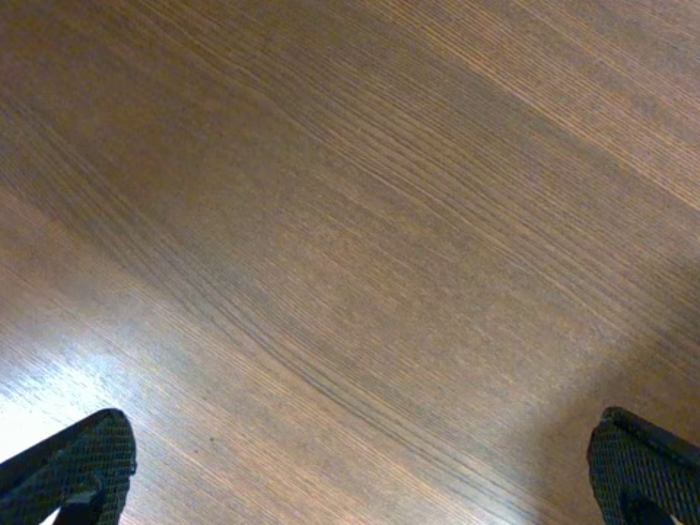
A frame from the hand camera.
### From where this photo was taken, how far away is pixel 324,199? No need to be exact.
~15 inches

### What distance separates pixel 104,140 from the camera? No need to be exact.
~16 inches

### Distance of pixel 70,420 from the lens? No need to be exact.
~16 inches

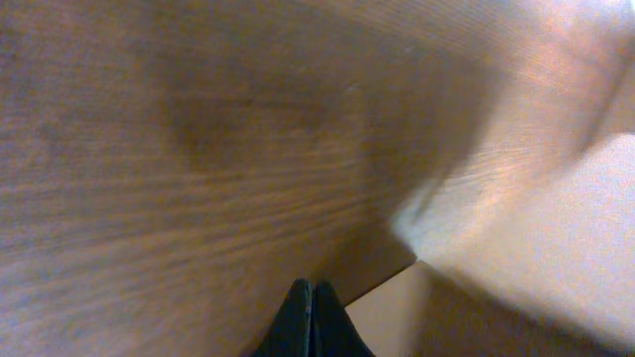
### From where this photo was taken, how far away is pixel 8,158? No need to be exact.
~3 inches

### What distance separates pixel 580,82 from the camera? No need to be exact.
~18 inches

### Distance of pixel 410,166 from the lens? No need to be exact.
~8 inches

